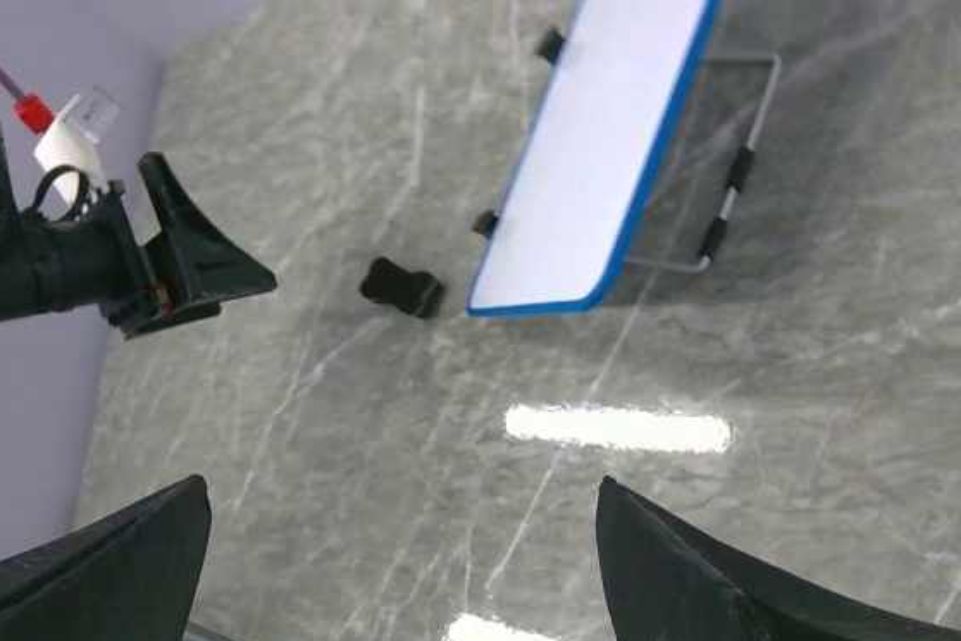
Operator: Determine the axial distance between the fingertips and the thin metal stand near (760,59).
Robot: 384mm
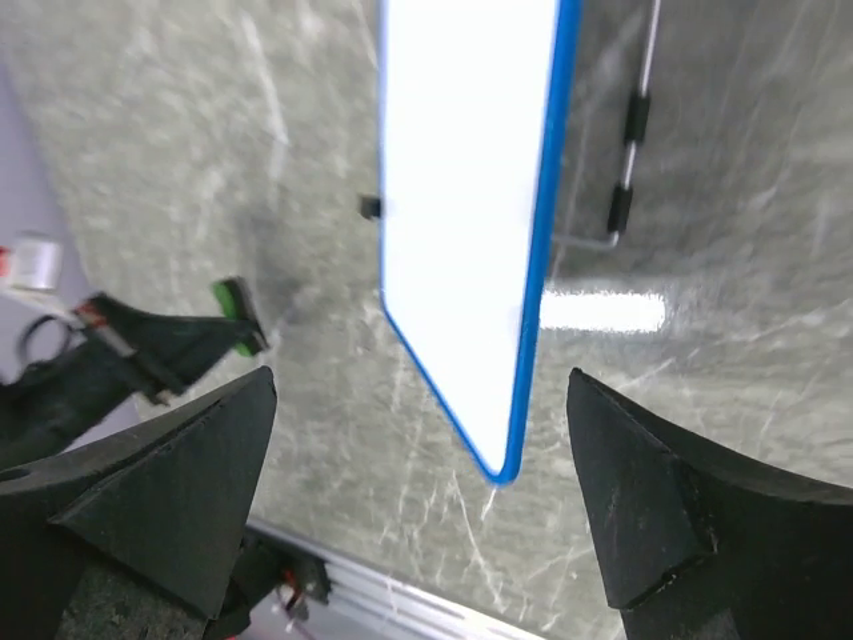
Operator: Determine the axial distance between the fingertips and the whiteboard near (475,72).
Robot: 113mm
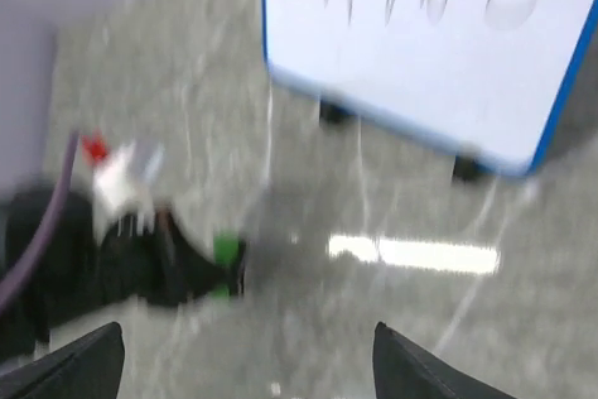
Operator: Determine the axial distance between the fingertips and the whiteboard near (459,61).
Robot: 277mm
